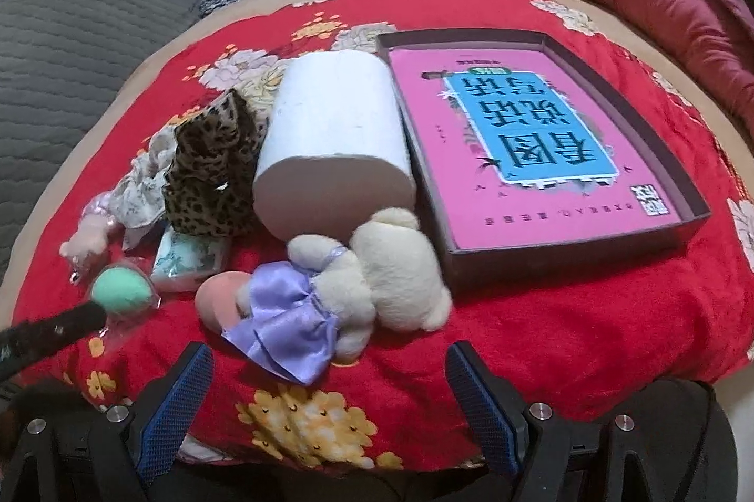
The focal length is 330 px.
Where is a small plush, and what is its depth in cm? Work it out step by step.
Pixel: (312, 310)
Opposite edges: (230, 341), (435, 254)
Size in the image = √((435 − 230)² + (341 − 254)²) = 223 px
Real size ≈ 10.9 cm
Depth = focal length × real size / size in the image = 330 × 10.9 / 223 = 16.1 cm
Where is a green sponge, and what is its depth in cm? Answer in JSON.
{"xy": [122, 291], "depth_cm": 19.9}
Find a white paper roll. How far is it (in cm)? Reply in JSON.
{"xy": [333, 160], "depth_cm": 15.2}
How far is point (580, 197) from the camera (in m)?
0.176
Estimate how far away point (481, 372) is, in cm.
9.0
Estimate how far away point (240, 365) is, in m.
0.178
